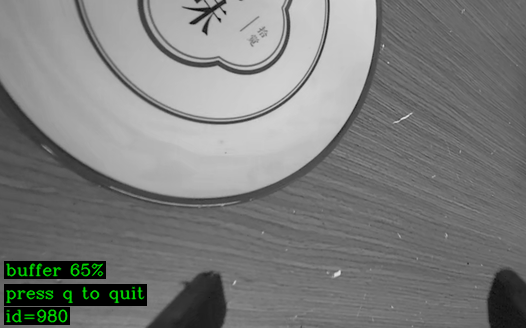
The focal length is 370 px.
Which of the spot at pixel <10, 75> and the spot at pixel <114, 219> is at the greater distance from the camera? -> spot at pixel <114, 219>
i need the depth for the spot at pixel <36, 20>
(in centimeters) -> 15.8
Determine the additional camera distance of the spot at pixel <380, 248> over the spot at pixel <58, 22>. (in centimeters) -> 11.6
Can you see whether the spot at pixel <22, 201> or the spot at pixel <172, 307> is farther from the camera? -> spot at pixel <22, 201>
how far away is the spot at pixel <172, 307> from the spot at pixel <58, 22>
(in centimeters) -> 12.1
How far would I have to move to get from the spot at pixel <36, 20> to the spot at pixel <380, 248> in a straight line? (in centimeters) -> 23.9
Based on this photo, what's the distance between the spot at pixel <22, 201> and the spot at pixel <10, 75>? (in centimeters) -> 5.3
